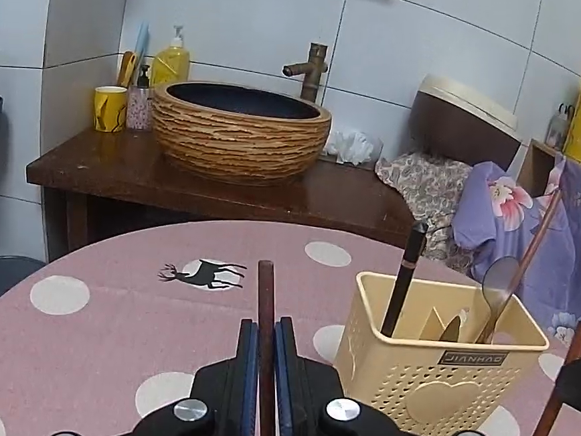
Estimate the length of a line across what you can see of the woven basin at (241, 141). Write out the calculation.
Actual size ≈ 34.0 cm
Edge pixels: (151, 119), (321, 150)
Size in the image = √((321 - 151)² + (150 - 119)²) = 173 px
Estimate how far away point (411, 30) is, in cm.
98.2
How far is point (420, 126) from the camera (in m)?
0.941
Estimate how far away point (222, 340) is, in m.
0.409
